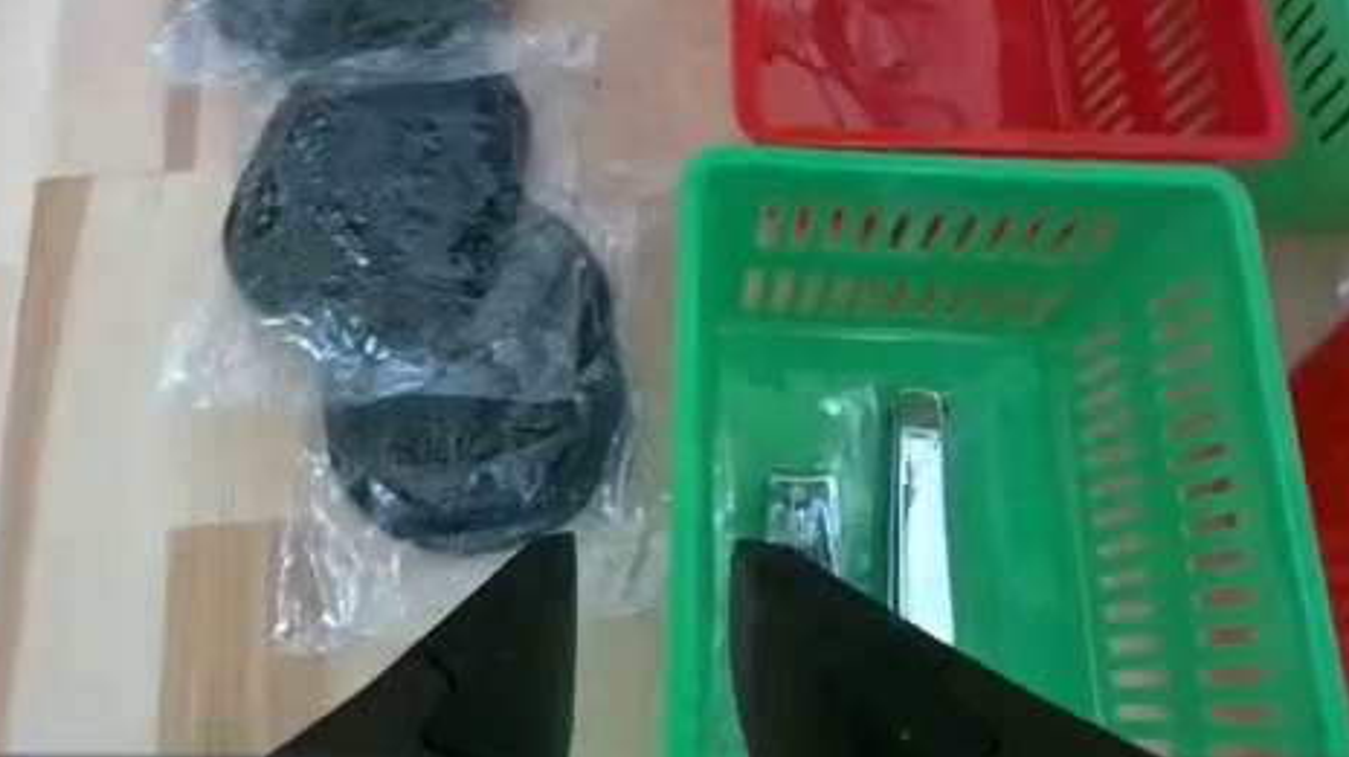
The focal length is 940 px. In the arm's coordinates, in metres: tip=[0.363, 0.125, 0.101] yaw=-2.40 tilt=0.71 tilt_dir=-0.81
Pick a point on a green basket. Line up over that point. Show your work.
Green basket: at (1042, 288)
Going straight down, the gripper lands at: (621, 658)
Gap right in the image ≈ 0.098 m
Gap up in the image ≈ 0.081 m
Image right, in the arm's axes = (cos(yaw), sin(yaw)) = (cos(-2.40), sin(-2.40)) = (-0.737, -0.675)
Image up, in the arm's axes = (-sin(yaw), cos(yaw)) = (0.675, -0.737)
Move = gap right × image right + gap up × image up = 0.098 × (-0.737, -0.675) + 0.081 × (0.675, -0.737) = (-0.018, -0.126) m
New position = tip + move = (0.363, 0.125) + (-0.018, -0.126) = (0.345, -0.001) m
Distance to move = √((-0.018)² + (-0.126)²) = 0.127 m
Already lined up (within 0.02 m)? 0.127 ≥ 0.02, so no
